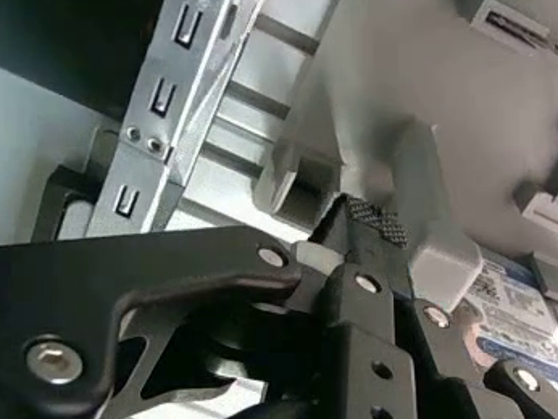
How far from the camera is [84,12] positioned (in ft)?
0.92

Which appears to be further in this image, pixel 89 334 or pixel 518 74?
pixel 518 74

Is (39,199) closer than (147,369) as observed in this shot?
No

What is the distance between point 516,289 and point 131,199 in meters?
0.24

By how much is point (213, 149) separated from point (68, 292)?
1.003ft

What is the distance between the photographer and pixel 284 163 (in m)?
0.36

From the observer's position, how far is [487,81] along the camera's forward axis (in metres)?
0.34

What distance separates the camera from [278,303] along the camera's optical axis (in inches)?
4.24

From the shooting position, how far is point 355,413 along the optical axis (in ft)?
0.26

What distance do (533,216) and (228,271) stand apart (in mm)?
304

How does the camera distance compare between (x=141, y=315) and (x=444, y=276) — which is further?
(x=444, y=276)

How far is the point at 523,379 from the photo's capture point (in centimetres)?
11.2

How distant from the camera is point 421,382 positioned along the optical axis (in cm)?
10.5

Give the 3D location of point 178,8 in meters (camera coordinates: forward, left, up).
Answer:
(0.180, 0.027, 0.054)

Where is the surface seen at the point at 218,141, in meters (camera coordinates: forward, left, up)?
(0.382, 0.035, 0.039)

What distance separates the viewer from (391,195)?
1.241 feet

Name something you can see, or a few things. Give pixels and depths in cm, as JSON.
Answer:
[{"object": "disk", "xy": [531, 311], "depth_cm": 33.4}]

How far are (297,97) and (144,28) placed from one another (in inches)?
3.84
